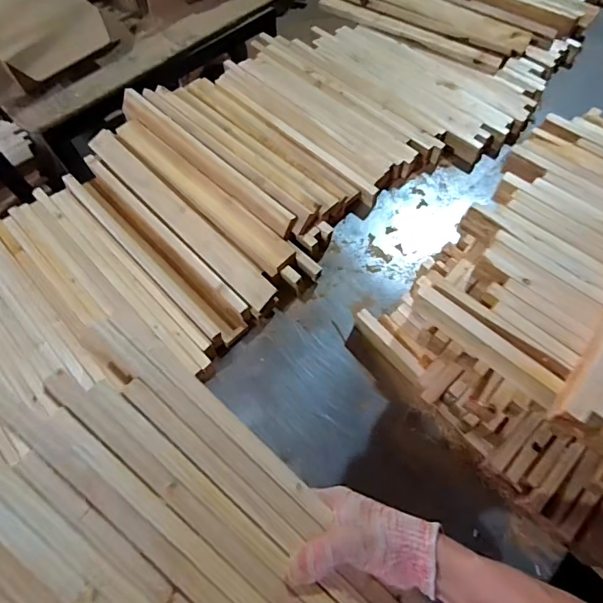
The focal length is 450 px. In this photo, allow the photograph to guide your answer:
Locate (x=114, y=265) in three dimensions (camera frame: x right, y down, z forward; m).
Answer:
(-0.342, -0.073, 0.814)

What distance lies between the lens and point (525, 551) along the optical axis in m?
0.66

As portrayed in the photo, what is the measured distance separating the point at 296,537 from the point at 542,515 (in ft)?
1.08

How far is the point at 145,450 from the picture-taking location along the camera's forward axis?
0.43 meters

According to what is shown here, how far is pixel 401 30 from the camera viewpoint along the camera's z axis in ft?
3.31

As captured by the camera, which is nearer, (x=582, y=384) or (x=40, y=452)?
(x=40, y=452)

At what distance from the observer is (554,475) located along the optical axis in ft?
1.98

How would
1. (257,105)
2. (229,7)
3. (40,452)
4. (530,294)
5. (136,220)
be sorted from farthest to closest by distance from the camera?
(229,7)
(257,105)
(136,220)
(530,294)
(40,452)

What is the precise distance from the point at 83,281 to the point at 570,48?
1206 millimetres

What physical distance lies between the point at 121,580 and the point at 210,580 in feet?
0.24

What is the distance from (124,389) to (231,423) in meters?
0.11

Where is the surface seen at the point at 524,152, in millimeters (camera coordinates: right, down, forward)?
(331, -227, 639)

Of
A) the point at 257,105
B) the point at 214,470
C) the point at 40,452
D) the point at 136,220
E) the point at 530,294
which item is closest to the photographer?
the point at 40,452

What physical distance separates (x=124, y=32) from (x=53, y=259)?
2.328ft

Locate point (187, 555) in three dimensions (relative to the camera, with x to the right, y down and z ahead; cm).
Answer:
(-10.0, 21.5, 42.6)

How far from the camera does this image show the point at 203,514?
44.0 centimetres

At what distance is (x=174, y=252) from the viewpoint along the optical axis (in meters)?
0.83

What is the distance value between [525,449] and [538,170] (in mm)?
384

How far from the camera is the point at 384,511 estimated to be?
19.12 inches

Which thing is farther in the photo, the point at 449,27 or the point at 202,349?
the point at 449,27

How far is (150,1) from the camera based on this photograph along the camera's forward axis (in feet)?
3.61

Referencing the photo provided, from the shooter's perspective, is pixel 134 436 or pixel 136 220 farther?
pixel 136 220

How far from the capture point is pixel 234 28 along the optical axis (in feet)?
3.79
